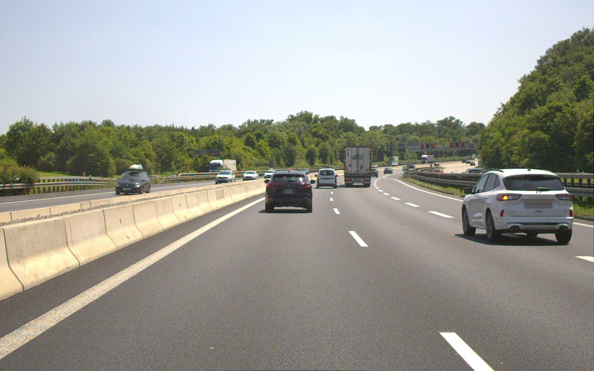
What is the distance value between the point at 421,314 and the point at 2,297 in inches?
185

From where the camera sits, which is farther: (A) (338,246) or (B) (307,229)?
(B) (307,229)

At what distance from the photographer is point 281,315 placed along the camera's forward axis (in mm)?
11293

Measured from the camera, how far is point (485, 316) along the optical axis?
11.3 metres

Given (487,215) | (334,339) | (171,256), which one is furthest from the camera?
(487,215)

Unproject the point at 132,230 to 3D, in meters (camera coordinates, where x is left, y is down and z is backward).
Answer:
(3.36, 1.01, -22.01)

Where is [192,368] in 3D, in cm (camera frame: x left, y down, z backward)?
(79, 142, -814)

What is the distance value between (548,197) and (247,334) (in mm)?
12957

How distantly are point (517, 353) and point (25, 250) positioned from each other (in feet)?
23.9

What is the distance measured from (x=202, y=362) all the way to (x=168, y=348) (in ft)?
3.07

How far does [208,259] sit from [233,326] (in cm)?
798

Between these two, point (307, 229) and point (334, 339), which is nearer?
point (334, 339)

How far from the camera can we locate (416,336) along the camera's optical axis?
993cm

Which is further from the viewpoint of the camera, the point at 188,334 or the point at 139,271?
the point at 139,271

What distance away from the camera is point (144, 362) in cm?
846

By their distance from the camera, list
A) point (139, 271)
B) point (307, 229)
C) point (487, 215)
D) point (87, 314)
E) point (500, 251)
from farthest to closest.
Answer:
point (307, 229) → point (487, 215) → point (500, 251) → point (139, 271) → point (87, 314)

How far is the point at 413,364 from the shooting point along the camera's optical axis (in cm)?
840

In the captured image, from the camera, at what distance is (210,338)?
9.63 m

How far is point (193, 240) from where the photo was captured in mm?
22816

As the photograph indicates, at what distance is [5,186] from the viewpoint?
6464 centimetres

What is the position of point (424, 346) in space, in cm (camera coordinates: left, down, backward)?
(-114, 143, -931)

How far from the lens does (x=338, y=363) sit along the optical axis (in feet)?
28.1

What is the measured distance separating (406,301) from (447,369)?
4.42 m
